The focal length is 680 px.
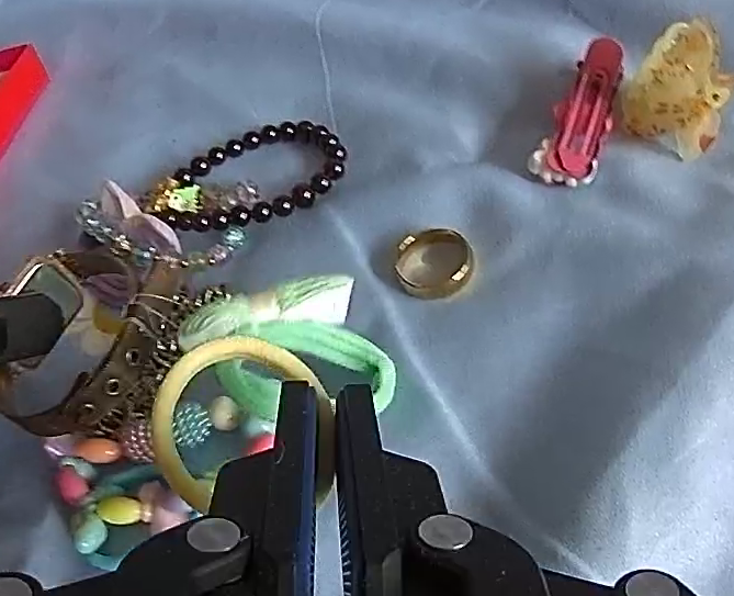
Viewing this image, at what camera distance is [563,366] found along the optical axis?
0.16 m

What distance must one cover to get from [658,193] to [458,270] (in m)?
0.07

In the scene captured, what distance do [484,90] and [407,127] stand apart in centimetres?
3.2

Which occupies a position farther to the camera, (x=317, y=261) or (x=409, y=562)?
(x=317, y=261)

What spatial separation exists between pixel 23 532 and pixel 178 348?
0.07 meters

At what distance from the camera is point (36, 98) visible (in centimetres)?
34.3

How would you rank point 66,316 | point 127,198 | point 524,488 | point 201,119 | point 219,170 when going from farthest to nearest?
point 201,119, point 219,170, point 127,198, point 66,316, point 524,488

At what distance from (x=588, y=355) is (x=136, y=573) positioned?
12.4 centimetres

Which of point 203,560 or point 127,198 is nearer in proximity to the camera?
point 203,560

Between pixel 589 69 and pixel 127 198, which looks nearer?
pixel 589 69

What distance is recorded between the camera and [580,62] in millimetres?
217

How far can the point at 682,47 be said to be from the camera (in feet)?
0.60

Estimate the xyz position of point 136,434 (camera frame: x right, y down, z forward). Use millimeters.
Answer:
(-60, 37, 170)

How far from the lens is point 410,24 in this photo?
267 millimetres

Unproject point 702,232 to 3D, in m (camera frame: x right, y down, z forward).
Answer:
(0.096, -0.016, 0.175)

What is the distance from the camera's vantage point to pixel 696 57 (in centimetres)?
18.3

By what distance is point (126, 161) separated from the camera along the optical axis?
10.97 inches

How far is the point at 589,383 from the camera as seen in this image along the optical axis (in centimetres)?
15.7

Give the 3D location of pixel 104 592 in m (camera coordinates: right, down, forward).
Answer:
(-0.031, 0.037, 0.074)

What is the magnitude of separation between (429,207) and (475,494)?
9.8 cm

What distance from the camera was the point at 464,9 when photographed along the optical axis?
0.26 m

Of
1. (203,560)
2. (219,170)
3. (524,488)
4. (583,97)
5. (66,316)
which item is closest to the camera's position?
(203,560)
